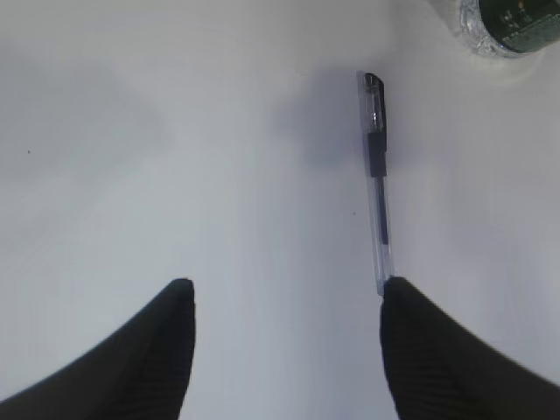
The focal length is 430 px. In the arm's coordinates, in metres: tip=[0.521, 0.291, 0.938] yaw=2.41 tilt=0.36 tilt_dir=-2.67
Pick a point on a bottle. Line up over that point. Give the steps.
Bottle: at (499, 28)
Spot straight below the gripper: (252, 235)
Offset right in the picture ≈ 0.145 m
Offset up in the picture ≈ 0.127 m
Picture right, in the arm's axes = (cos(yaw), sin(yaw)) = (cos(2.41), sin(2.41)) = (-0.744, 0.668)
Picture up, in the arm's axes = (-sin(yaw), cos(yaw)) = (-0.668, -0.744)
Move = offset right * picture right + offset up * picture up = 0.145 * (-0.744, 0.668) + 0.127 * (-0.668, -0.744) = (-0.193, 0.002) m
New position = tip + move = (0.521, 0.291) + (-0.193, 0.002) = (0.328, 0.293) m
Distance to move = sqrt((-0.193)^2 + 0.002^2) = 0.193 m
Lined up before moving (within 0.02 m)? 0.193 >= 0.02, so no
